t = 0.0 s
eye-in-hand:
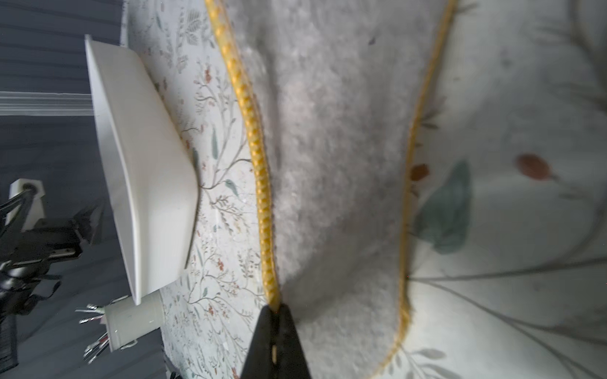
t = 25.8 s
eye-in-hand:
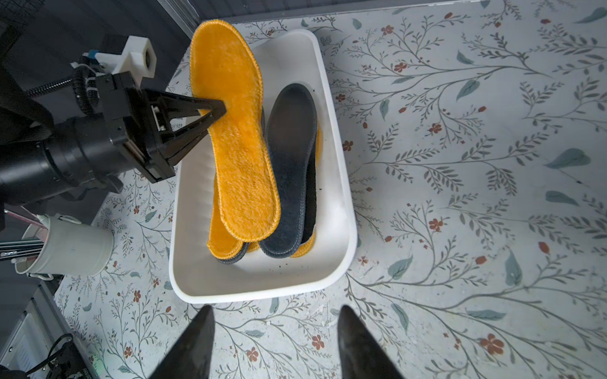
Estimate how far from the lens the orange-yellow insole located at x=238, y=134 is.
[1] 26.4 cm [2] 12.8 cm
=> 1
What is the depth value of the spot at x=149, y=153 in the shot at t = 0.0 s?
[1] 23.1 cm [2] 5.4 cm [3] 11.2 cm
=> 1
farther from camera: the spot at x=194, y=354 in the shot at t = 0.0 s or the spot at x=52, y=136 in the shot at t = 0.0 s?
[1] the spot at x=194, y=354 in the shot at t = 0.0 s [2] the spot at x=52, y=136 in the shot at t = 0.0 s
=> 2
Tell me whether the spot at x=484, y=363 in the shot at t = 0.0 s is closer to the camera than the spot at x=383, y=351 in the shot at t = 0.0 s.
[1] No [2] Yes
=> 2
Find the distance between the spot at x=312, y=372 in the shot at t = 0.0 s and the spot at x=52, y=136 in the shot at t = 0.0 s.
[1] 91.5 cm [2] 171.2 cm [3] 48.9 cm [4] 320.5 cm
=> 1
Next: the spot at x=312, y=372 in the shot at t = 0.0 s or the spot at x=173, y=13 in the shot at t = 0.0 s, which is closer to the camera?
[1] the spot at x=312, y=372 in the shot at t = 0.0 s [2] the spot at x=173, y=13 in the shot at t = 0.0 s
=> 1
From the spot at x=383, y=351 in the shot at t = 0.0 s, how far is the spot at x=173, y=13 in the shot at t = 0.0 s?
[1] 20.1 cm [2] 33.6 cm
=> 2
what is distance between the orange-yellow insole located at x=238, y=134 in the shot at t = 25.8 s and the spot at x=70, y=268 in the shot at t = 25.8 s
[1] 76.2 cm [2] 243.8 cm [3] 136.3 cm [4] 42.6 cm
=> 4
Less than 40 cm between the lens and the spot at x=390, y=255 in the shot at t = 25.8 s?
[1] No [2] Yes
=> 2
